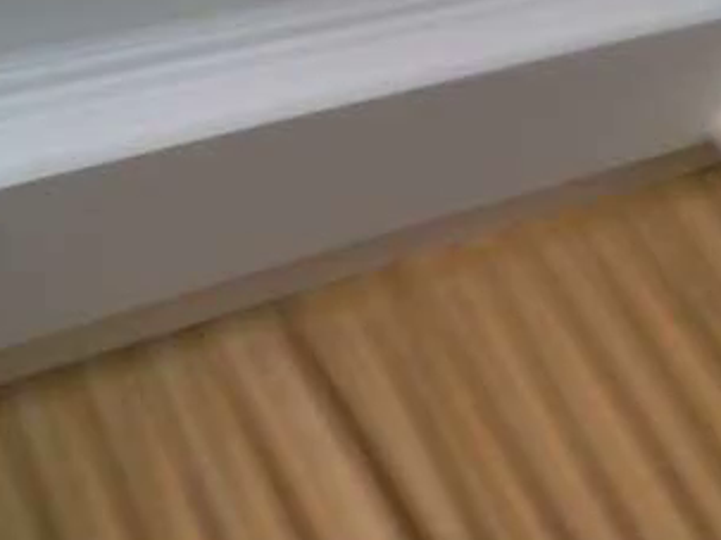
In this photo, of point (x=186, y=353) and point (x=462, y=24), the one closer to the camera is point (x=462, y=24).
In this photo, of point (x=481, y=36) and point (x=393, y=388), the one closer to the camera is point (x=481, y=36).
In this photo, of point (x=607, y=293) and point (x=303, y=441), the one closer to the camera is point (x=303, y=441).
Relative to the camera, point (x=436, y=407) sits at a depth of 1.74 m.
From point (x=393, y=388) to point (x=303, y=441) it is 0.20 m.
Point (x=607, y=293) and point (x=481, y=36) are 0.74 m apart.
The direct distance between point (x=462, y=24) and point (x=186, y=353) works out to 0.77 m.
